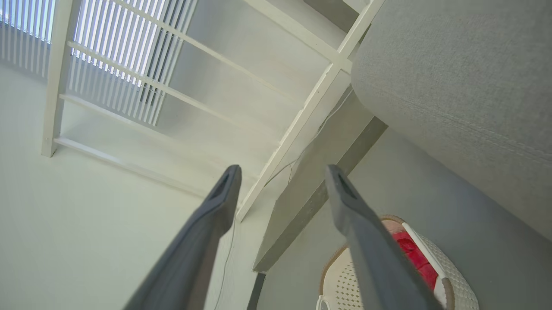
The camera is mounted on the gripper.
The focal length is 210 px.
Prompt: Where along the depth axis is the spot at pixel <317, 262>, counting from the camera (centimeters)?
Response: 76.5 centimeters.

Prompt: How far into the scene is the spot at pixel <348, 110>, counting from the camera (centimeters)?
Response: 88.1 centimeters.

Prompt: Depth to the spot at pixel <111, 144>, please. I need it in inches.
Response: 35.5 inches.

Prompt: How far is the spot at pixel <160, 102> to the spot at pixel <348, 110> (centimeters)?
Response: 77.8 centimeters.

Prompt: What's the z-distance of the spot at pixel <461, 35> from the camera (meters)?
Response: 0.208 meters.

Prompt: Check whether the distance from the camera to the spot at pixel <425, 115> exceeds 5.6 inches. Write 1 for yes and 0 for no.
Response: 1

